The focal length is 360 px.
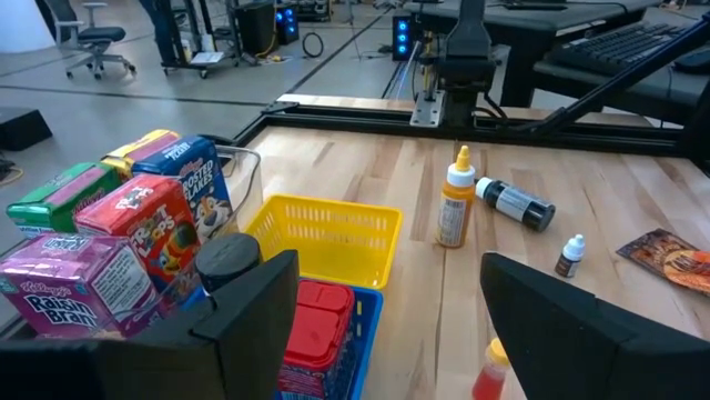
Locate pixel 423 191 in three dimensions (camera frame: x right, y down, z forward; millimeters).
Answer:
(91, -16, 507)

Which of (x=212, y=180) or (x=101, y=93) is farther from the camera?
(x=101, y=93)

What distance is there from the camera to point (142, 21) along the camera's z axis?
16.991 ft

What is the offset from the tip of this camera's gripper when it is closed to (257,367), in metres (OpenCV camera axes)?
(-0.031, 0.016, -0.034)

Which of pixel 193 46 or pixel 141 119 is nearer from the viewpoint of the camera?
pixel 141 119

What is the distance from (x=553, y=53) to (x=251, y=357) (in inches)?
36.02

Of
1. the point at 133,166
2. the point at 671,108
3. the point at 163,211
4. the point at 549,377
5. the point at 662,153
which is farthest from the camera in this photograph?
the point at 671,108

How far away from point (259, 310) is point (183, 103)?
363.2cm

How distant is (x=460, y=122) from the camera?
0.63 m

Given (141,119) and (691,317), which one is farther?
(141,119)

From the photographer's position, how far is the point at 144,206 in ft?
0.91

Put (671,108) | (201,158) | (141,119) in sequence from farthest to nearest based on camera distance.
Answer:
(141,119)
(671,108)
(201,158)

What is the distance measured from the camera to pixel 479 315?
0.34 meters

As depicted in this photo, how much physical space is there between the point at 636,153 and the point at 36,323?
76.5 cm

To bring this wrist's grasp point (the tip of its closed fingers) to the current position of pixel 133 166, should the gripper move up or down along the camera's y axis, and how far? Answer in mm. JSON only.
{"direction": "up", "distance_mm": 53}

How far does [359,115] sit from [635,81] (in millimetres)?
443

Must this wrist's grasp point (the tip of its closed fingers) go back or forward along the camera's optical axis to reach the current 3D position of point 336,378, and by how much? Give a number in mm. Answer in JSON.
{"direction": "forward", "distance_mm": 126}

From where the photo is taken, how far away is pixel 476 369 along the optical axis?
0.29 meters

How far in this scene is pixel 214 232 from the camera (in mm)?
390

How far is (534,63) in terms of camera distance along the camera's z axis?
32.17 inches

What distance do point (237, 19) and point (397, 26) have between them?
1.83 meters

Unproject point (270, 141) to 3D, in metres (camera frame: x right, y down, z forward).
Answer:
(-0.159, -0.111, 0.649)

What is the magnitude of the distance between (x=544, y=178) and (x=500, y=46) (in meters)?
0.47

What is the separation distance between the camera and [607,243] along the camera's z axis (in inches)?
16.17

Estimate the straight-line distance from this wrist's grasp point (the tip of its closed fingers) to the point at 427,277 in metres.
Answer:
0.28

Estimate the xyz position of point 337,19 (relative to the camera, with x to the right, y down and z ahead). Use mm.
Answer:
(-332, -2982, 5815)

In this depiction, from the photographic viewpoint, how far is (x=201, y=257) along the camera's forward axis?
9.59 inches
